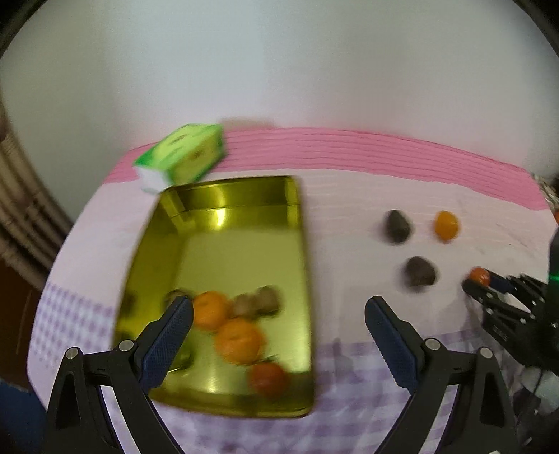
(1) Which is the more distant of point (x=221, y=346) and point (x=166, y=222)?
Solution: Point (x=166, y=222).
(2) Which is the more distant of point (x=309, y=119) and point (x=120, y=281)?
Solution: Point (x=309, y=119).
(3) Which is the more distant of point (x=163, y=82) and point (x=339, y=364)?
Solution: Point (x=163, y=82).
